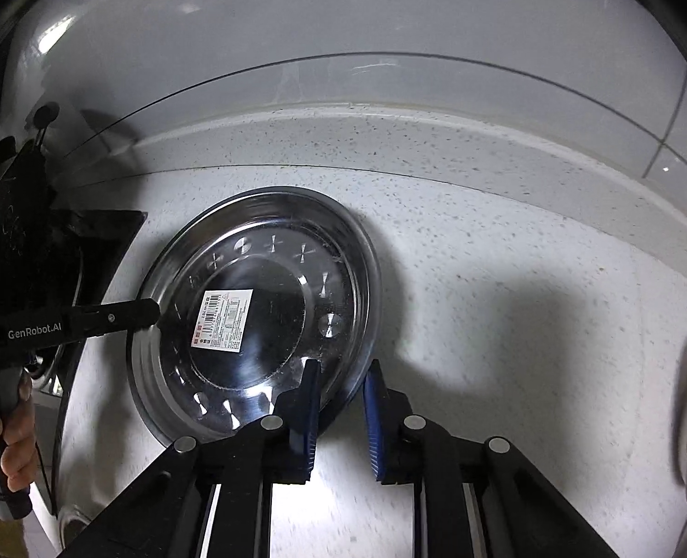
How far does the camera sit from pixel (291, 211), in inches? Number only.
7.0
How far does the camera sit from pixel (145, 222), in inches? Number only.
9.2
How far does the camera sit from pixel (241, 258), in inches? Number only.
7.0
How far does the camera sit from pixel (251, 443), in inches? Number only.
2.6
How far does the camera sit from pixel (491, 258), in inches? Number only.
5.6
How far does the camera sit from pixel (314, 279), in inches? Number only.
6.2
